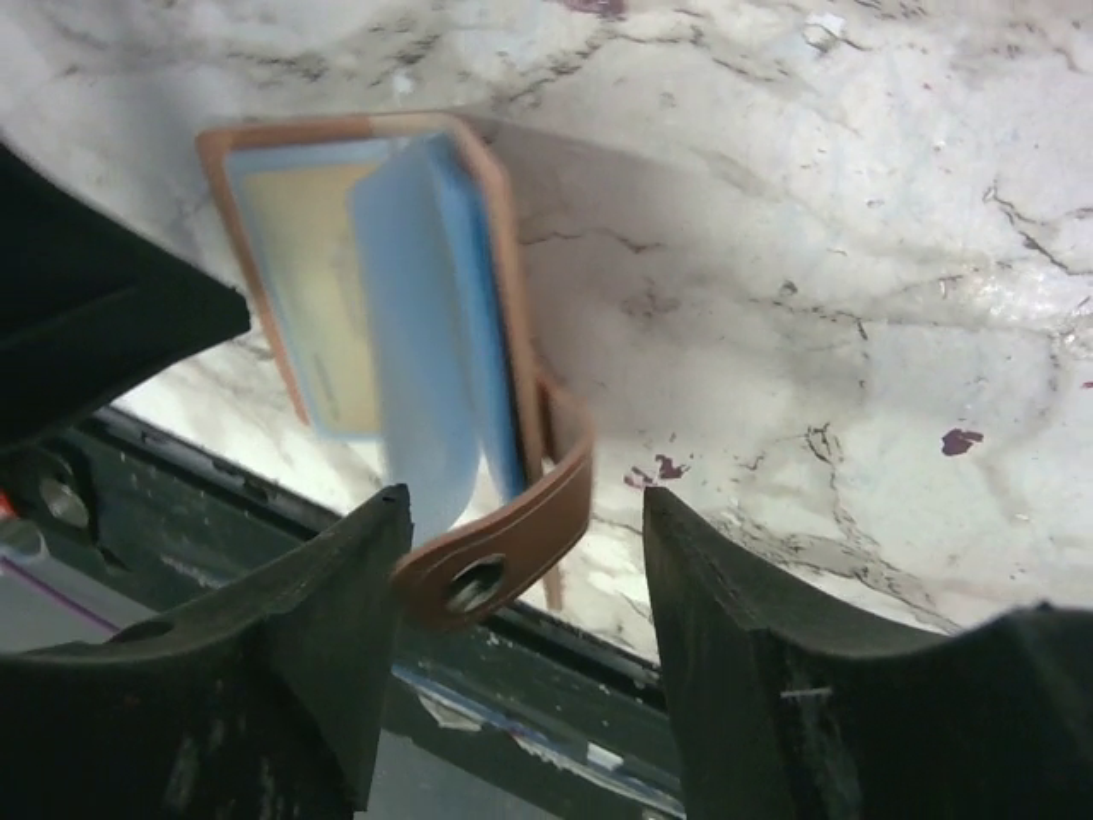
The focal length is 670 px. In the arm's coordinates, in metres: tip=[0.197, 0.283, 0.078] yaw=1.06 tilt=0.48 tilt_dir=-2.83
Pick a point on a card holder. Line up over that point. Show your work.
Card holder: pixel (472, 568)
Spot straight below the gripper: (525, 502)
Error right in the picture ≈ 0.002 m
Error up in the picture ≈ 0.007 m, ignoring height (the point only appears below the landing spot because of the viewpoint)
Picture right, in the arm's axes = (cos(yaw), sin(yaw)) = (cos(1.06), sin(1.06)) = (0.489, 0.872)
Picture up, in the arm's axes = (-sin(yaw), cos(yaw)) = (-0.872, 0.489)
Move = error right × picture right + error up × picture up = 0.002 × (0.489, 0.872) + 0.007 × (-0.872, 0.489) = (-0.005, 0.005) m
Target = tip + move = (0.197, 0.283) + (-0.005, 0.005) = (0.192, 0.288) m
Distance to move = √((-0.005)² + 0.005²) = 0.007 m
Lined up before moving (within 0.02 m)? 0.007 < 0.02, so yes
